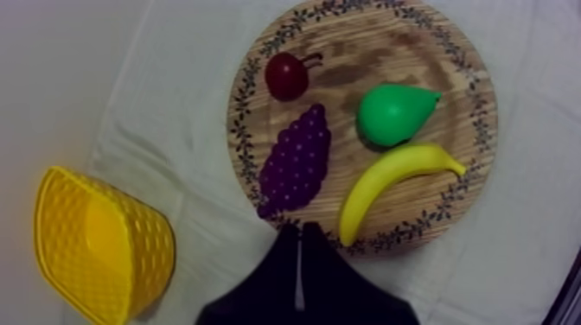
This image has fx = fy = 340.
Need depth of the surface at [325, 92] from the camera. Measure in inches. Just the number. 15.6
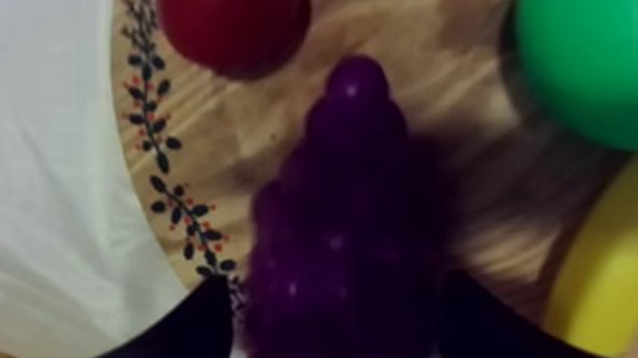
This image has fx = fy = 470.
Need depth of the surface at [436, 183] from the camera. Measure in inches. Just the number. 6.6
